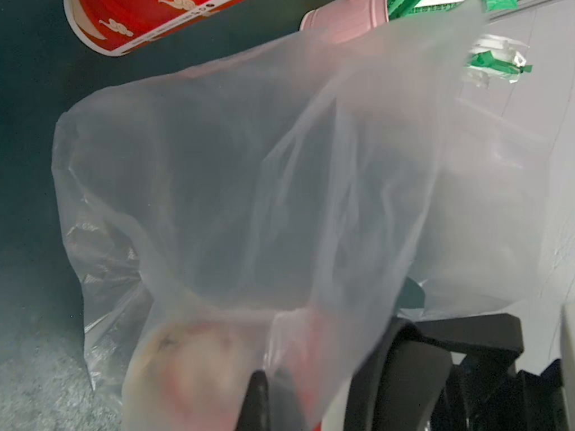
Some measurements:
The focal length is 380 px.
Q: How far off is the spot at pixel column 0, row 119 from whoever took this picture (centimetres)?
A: 22.3 centimetres, roughly.
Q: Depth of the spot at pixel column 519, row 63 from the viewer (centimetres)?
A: It's roughly 37.4 centimetres from the lens.
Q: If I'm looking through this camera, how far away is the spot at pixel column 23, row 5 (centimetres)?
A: The depth is 23.0 centimetres.
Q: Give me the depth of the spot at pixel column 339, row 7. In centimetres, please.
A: About 40.4 centimetres.
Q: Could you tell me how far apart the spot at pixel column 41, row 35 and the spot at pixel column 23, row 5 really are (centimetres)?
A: Around 1.9 centimetres, point to point.
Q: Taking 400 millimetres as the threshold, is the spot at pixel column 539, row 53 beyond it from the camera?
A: Yep
